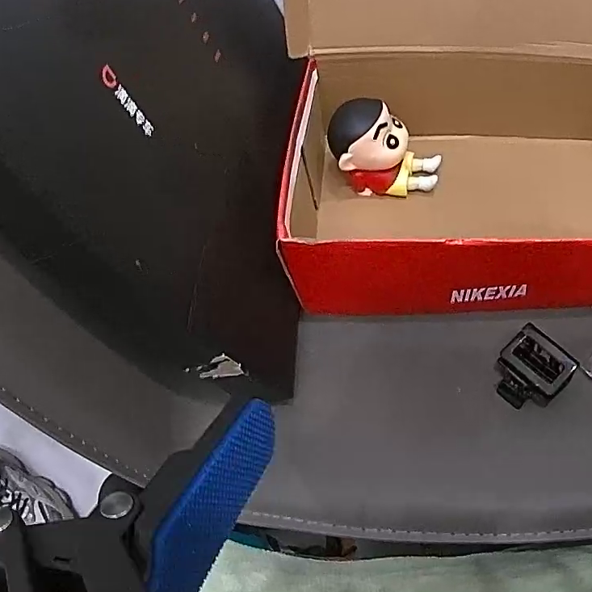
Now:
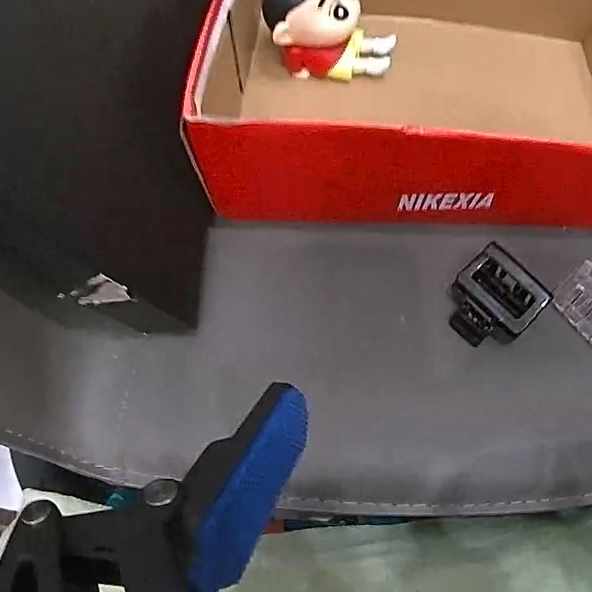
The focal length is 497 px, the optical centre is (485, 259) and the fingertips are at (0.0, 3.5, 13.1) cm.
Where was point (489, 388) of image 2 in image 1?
[531, 440]
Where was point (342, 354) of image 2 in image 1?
[409, 418]
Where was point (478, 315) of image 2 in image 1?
[519, 382]
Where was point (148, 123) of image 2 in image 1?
[246, 238]
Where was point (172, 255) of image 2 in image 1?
[273, 340]
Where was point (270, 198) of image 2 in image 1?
[347, 297]
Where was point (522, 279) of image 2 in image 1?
[554, 352]
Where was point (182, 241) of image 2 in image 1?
[281, 330]
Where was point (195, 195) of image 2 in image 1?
[287, 295]
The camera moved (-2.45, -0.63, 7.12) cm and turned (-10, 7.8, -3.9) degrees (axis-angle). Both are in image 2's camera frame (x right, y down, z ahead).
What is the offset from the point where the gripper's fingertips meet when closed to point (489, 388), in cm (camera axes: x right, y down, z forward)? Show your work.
In image 1: (531, 440)
Lens distortion: too large to triangulate
Estimated depth: about 29.1 cm
Right of the camera: about 0.3 cm
Down from the camera: about 7.7 cm
From the fingertips = (right, down, depth) - fingertips = (0.3, 7.7, 29.1) - (0.0, 3.5, 13.1) = (0.3, 4.2, 16.0) cm
Between the fingers? no
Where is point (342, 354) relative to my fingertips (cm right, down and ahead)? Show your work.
In image 1: (409, 418)
Lens distortion: too large to triangulate
Estimated depth: about 27.4 cm
Right of the camera: about -8.3 cm
Down from the camera: about 5.5 cm
From the fingertips = (right, down, depth) - fingertips = (-8.3, 5.5, 27.4) - (0.0, 3.5, 13.1) = (-8.3, 2.0, 14.3) cm
Between the fingers? no
